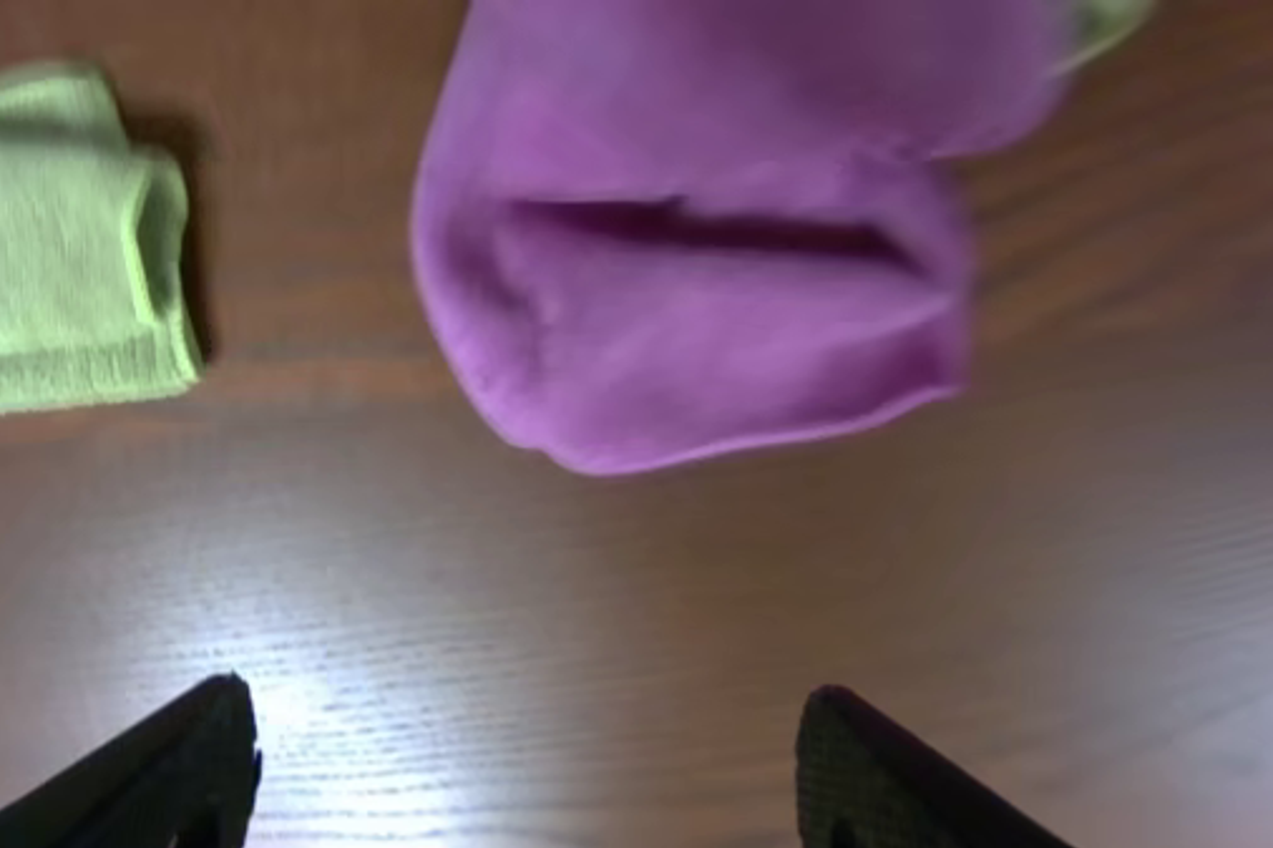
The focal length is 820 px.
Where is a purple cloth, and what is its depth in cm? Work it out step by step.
Location: (693, 237)
Opposite edges: (413, 236), (967, 236)
Apparent span = 967 - 413 = 554 px
Actual span ~ 16.3 cm
Distance = focal length * actual span / apparent span = 820 * 16.3 / 554 = 24.1 cm
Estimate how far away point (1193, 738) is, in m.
0.312
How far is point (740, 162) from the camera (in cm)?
21.5
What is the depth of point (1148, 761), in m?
0.314
